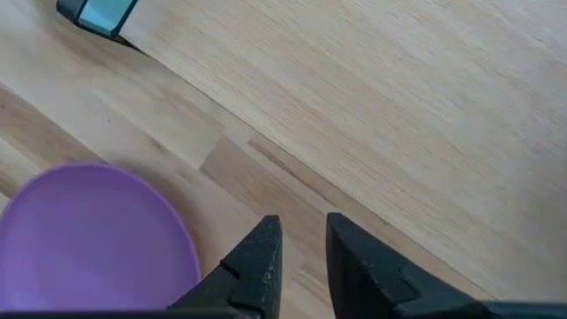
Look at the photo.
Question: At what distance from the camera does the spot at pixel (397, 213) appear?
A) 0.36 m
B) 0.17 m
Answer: B

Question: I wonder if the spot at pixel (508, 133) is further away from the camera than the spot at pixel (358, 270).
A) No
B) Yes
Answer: B

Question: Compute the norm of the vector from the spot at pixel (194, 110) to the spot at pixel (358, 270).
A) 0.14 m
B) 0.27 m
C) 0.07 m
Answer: B

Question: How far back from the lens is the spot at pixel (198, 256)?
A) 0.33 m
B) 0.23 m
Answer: A

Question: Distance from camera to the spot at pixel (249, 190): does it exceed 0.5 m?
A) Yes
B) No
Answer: B

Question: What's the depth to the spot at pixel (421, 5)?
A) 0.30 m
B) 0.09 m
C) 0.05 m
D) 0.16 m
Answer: D

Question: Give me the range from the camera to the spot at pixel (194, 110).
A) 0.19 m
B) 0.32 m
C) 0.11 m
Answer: B

